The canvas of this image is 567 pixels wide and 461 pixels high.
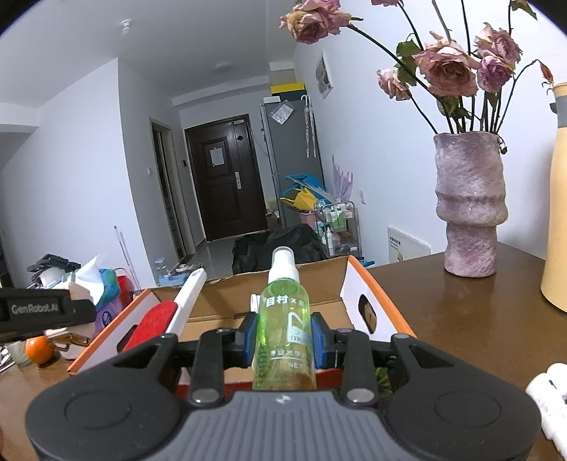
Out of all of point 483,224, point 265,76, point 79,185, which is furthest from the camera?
point 265,76

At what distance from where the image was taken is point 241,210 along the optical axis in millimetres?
4645

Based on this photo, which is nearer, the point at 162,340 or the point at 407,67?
the point at 162,340

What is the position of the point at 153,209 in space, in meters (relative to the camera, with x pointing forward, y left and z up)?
(2.834, 1.563, 0.554)

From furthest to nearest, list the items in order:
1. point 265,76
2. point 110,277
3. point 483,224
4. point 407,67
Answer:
point 265,76 → point 110,277 → point 483,224 → point 407,67

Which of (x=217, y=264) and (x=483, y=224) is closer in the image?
(x=483, y=224)

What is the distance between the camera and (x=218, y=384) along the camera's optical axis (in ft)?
0.200

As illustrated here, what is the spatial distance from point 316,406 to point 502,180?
453 mm

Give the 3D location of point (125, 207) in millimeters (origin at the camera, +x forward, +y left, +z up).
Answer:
(2330, 1639, 493)

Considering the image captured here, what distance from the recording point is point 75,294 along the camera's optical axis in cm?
15.2

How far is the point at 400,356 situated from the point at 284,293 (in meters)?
0.081

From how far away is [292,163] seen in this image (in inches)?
110.50

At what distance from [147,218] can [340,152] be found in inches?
83.60

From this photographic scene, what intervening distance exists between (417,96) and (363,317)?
931 millimetres

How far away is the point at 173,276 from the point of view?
2.712 m

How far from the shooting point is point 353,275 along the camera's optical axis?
35.4 centimetres

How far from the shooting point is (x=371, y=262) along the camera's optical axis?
1.708 meters

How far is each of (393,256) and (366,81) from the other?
980 millimetres

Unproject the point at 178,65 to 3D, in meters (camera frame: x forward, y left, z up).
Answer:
(2.629, 1.414, 2.548)

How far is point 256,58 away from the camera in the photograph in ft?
9.776

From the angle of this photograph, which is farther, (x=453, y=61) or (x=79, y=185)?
(x=79, y=185)

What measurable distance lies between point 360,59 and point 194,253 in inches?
137.08

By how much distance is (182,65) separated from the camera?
104.64 inches
